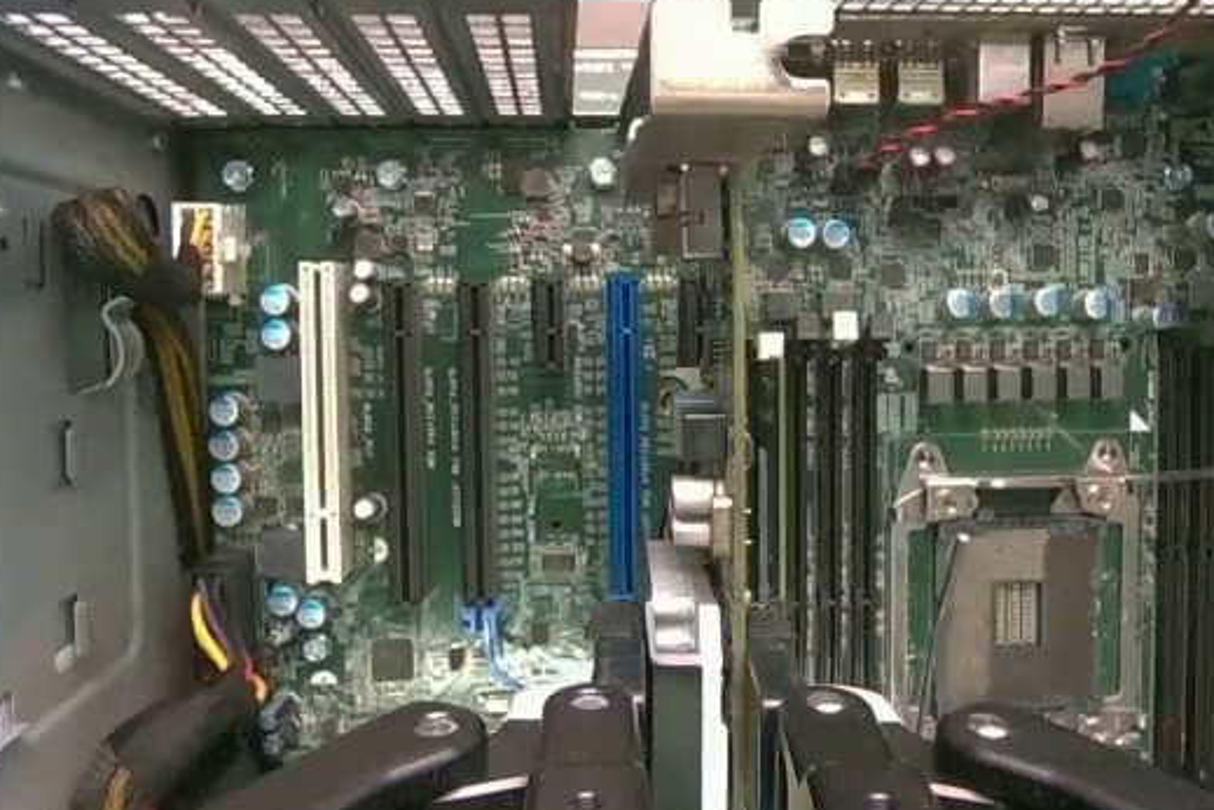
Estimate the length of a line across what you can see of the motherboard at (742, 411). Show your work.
Actual size ~ 27.2 cm
Edge pixels: (212, 414), (1162, 409)
Size in pixels = sqrt((1162 - 212)**2 + (414 - 409)**2) = 950 px
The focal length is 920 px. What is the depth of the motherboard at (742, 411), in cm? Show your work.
Depth = focal length * actual size / size in pixels = 920 * 27.2 / 950 = 26.3 cm
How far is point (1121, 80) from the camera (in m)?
0.261
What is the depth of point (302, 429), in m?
0.255
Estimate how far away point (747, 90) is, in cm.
11.6
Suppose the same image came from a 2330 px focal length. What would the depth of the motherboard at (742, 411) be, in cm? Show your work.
Depth = focal length * actual size / size in pixels = 2330 * 27.2 / 950 = 66.7 cm
